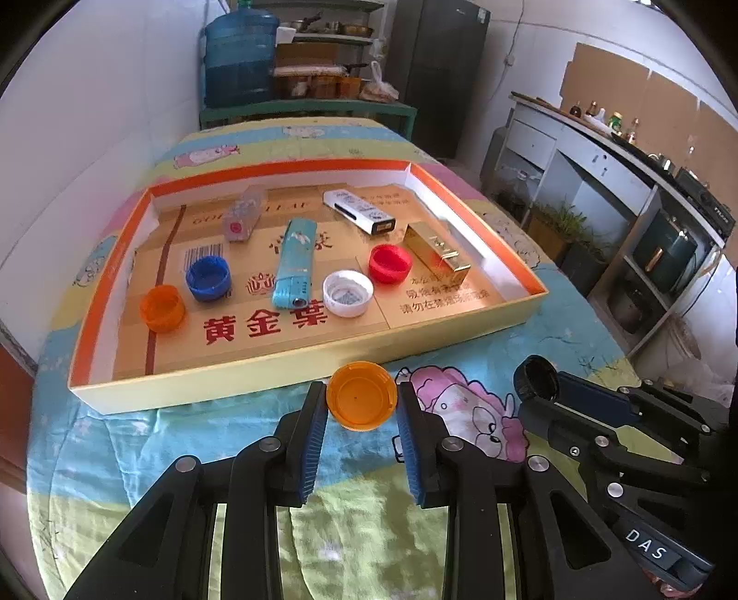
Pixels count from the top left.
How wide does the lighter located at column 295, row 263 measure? It's about 0.023 meters across.
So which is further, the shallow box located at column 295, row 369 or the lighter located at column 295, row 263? I'd go with the lighter.
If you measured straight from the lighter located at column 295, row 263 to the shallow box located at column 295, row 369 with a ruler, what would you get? Roughly 0.079 meters in a straight line.
